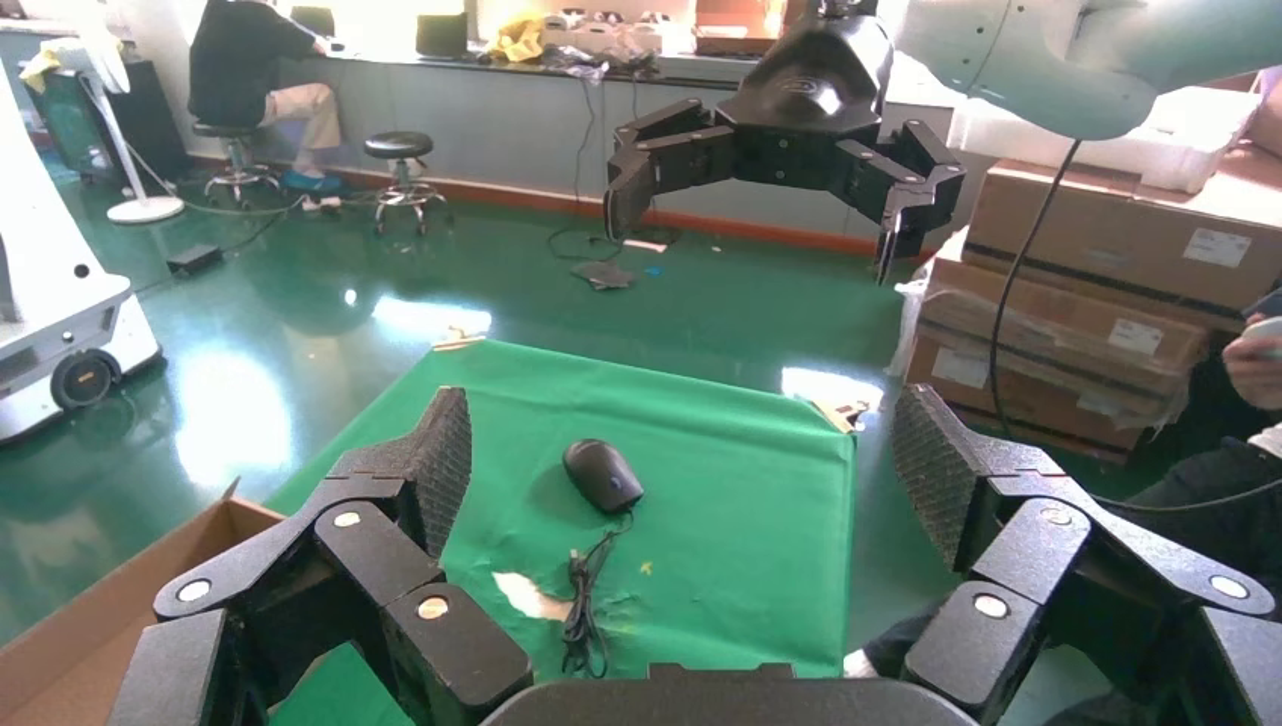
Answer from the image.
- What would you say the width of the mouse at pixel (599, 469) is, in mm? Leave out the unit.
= 57
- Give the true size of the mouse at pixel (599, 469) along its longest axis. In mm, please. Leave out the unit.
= 88
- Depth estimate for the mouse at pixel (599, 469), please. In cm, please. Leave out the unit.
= 68.4
